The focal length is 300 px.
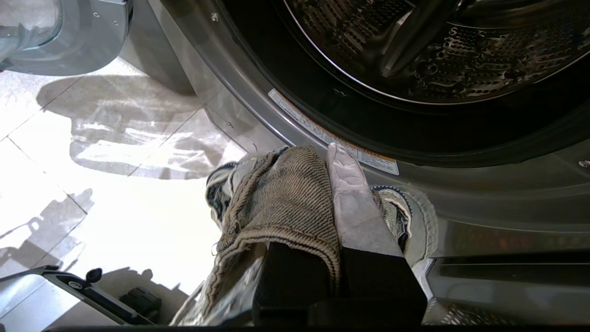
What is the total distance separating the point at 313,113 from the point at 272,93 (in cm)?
8.9

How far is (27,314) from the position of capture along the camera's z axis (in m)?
0.468

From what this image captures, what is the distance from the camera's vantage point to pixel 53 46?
462mm

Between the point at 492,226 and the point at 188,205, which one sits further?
the point at 188,205

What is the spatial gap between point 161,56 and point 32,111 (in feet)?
1.487

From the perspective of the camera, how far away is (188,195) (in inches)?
31.37

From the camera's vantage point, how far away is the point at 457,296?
631mm

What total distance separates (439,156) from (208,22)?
388 mm

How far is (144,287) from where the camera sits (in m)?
0.719

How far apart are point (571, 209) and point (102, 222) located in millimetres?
909

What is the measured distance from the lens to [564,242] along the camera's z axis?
12.36 inches

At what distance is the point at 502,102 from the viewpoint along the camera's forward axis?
35.1 cm

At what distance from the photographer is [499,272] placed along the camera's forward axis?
0.484 meters

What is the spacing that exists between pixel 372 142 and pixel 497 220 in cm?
18.5

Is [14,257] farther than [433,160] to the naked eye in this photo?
Yes

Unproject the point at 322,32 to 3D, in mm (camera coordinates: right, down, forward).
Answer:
(46, -226, 508)

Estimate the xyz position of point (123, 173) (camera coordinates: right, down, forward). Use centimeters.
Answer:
(-46.9, 2.4, 81.0)

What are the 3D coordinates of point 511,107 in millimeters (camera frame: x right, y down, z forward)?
(240, -64, 330)

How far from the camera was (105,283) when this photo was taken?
71.8cm

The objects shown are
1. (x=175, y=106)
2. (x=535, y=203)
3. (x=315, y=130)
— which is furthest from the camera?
(x=175, y=106)

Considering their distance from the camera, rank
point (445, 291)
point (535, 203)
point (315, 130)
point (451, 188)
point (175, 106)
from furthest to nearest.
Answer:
1. point (175, 106)
2. point (445, 291)
3. point (315, 130)
4. point (451, 188)
5. point (535, 203)

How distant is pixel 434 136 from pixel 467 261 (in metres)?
0.326
